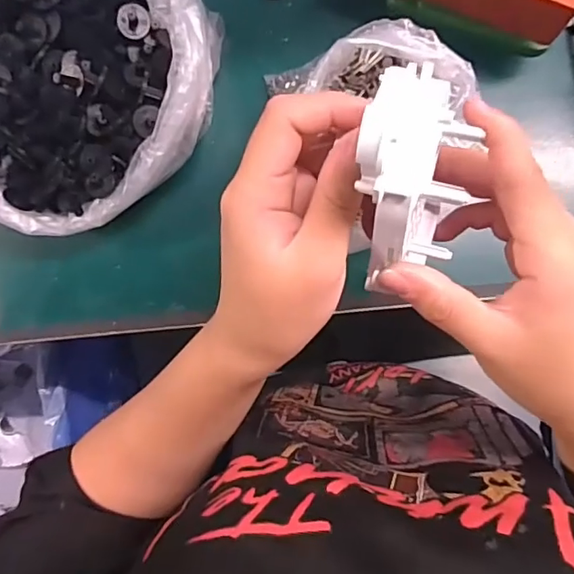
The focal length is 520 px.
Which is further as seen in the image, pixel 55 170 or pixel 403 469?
pixel 55 170

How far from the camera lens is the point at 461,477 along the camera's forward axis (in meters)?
0.27

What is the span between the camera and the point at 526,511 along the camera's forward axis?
227 mm

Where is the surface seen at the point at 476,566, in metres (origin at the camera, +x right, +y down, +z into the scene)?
(0.073, 0.107, 0.201)

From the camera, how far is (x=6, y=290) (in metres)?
0.39

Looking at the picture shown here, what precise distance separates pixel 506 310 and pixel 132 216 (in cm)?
25.8

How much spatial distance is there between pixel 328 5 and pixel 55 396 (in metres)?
0.44

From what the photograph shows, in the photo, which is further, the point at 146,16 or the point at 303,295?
the point at 146,16

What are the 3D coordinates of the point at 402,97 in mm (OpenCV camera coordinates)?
(38, -63, 173)

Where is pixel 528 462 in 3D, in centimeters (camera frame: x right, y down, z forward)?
(12.7, 9.3, 27.7)

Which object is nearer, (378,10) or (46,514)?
(46,514)

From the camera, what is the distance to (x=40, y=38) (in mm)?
323

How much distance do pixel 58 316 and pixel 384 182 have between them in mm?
287

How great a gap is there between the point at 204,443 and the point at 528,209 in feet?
0.62

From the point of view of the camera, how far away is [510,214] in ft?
0.68

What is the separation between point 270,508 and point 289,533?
14 millimetres

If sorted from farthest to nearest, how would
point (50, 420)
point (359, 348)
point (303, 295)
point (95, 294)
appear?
point (359, 348)
point (50, 420)
point (95, 294)
point (303, 295)

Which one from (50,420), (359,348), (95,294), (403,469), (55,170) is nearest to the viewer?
(403,469)

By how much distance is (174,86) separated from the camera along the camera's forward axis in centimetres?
31.5

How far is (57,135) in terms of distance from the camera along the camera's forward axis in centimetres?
32.4

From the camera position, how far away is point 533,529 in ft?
0.71

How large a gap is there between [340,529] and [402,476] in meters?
0.07

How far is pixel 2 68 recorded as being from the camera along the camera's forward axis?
1.043ft
